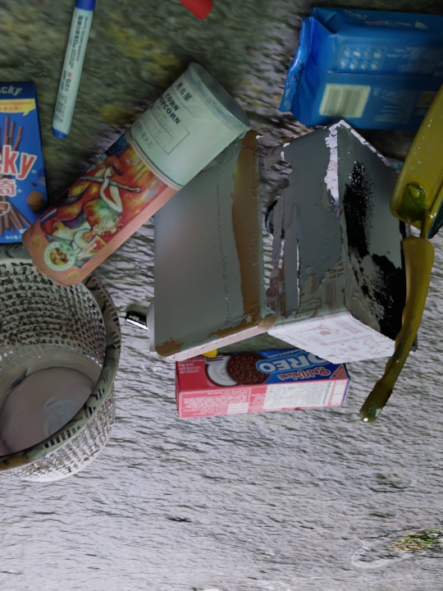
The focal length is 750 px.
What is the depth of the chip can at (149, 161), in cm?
64.6
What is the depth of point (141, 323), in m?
0.857
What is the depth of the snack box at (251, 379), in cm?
91.5
